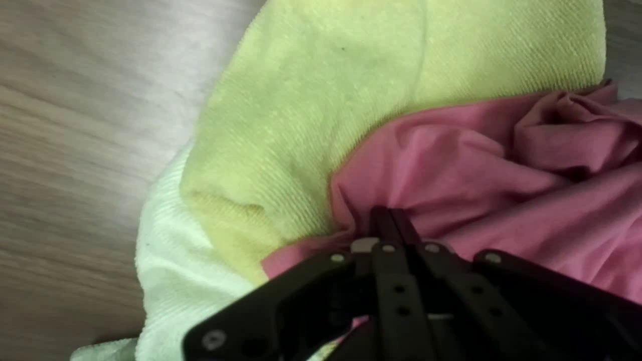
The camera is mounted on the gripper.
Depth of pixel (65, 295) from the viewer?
approximately 21.9 centimetres
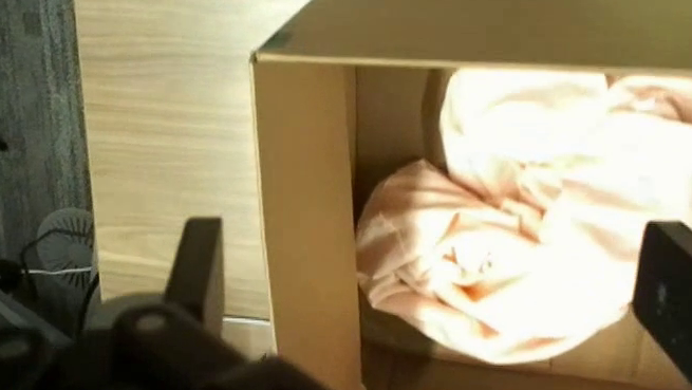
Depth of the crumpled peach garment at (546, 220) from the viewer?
approximately 57.5 centimetres
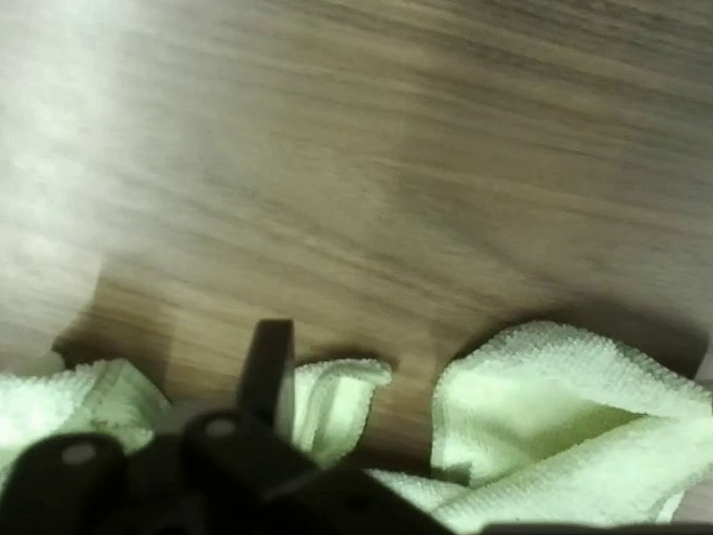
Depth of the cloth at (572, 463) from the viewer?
approximately 27.2 centimetres
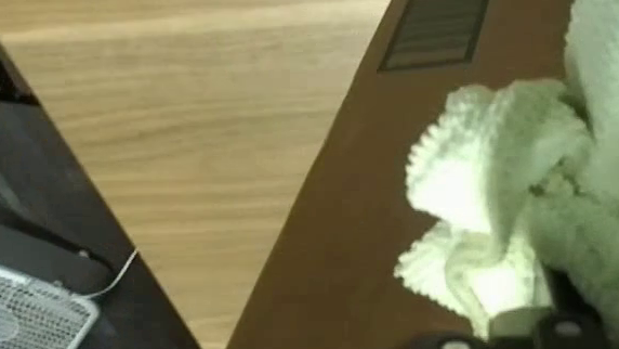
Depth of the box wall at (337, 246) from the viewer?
approximately 22.5 centimetres
